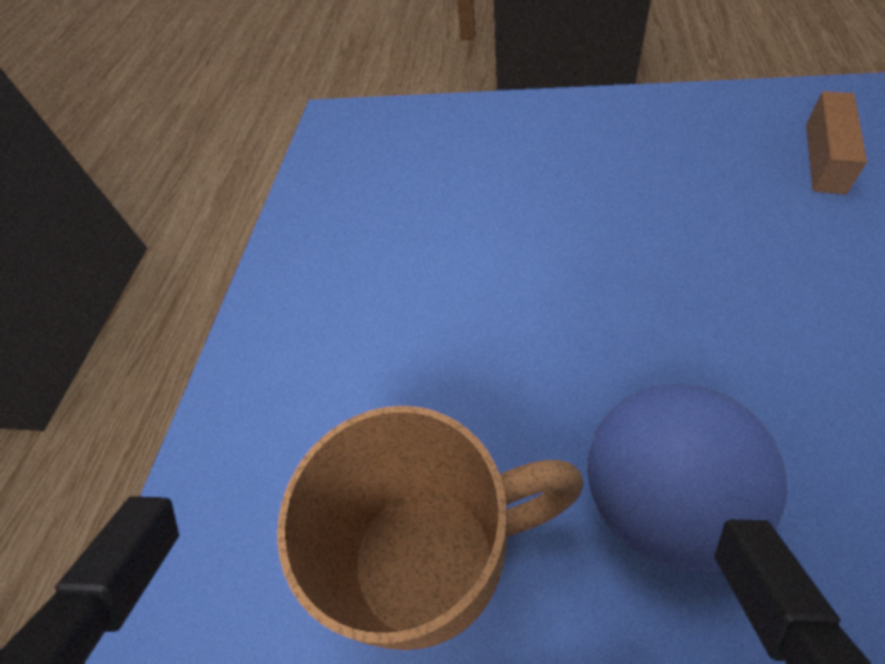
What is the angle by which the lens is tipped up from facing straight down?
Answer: 35°
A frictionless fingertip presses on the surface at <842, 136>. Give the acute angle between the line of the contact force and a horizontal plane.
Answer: 90°
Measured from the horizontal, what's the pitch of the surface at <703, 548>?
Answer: 64°
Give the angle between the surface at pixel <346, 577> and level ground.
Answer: 80°
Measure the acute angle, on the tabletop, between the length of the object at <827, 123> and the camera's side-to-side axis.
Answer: 73°
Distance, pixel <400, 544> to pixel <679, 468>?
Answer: 4.6 inches
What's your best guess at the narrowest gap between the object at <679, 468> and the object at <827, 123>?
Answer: 7.2 inches
